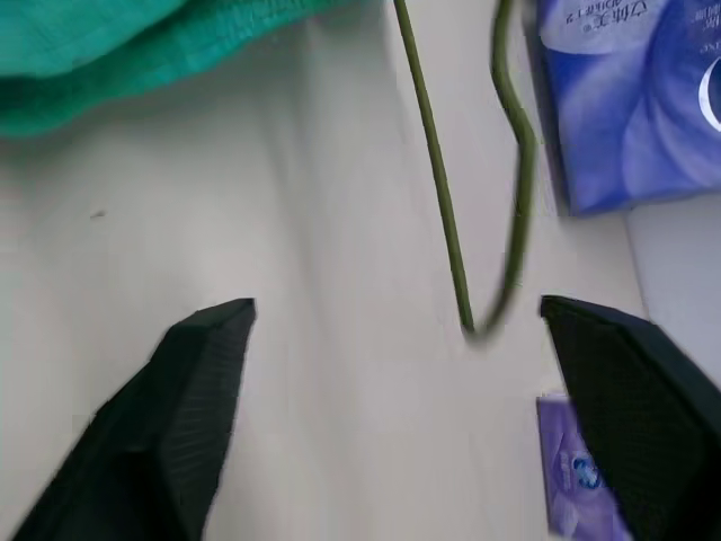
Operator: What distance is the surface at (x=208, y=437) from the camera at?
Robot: 7.2 cm.
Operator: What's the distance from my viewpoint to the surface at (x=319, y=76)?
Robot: 24.7 cm.
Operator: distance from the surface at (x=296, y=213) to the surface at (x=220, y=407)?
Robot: 15.9 cm.
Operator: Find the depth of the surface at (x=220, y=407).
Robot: 7.8 cm.
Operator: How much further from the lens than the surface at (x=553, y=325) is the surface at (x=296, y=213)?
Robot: 13.2 cm.
